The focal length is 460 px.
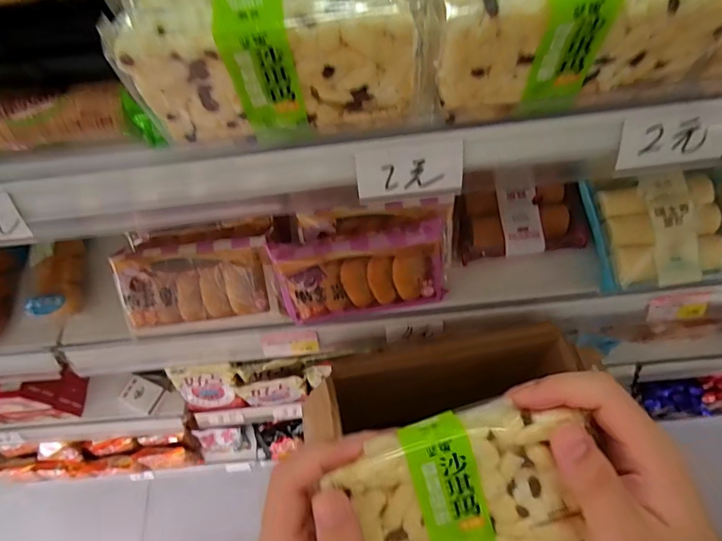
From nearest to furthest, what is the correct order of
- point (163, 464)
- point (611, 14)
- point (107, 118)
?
point (611, 14) → point (107, 118) → point (163, 464)

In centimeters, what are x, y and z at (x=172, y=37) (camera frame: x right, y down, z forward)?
(-9.3, -11.5, 22.5)

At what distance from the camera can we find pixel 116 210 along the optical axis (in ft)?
1.043

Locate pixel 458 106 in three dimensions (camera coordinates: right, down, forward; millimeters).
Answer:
(58, -98, 272)

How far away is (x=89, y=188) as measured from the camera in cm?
30.5

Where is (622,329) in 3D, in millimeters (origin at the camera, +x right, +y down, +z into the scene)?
(496, 111, 867)

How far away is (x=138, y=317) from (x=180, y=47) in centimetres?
38.0

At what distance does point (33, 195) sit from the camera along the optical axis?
30.3 cm

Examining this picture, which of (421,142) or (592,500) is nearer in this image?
(592,500)

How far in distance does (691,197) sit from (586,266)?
131 millimetres

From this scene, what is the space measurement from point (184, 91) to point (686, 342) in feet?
3.360

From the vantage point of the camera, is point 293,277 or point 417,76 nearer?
point 417,76

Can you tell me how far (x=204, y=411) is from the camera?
34.82 inches

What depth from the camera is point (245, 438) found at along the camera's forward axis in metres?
1.319

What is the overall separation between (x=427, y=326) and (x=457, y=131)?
30.4cm

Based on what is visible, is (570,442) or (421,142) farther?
(421,142)

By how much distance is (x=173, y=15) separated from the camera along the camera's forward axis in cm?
22.8

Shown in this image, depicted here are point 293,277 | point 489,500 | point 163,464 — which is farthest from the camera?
point 163,464

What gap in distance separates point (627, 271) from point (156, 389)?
2.748ft

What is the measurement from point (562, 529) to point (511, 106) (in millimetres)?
242

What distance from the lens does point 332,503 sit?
22.8 cm

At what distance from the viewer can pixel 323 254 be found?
491 mm

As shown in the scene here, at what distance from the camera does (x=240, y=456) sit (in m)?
1.316
